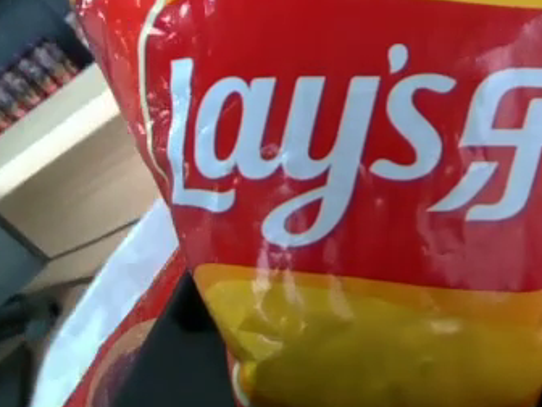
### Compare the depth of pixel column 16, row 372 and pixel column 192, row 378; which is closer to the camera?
pixel column 192, row 378

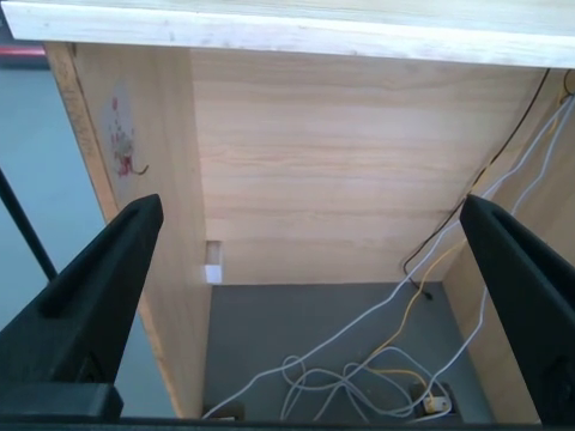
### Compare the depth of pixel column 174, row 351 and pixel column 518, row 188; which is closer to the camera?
pixel column 174, row 351

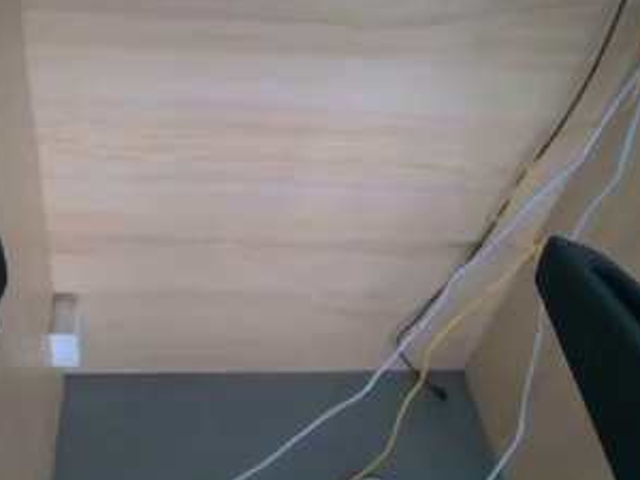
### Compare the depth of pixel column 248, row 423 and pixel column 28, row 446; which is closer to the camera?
pixel column 28, row 446

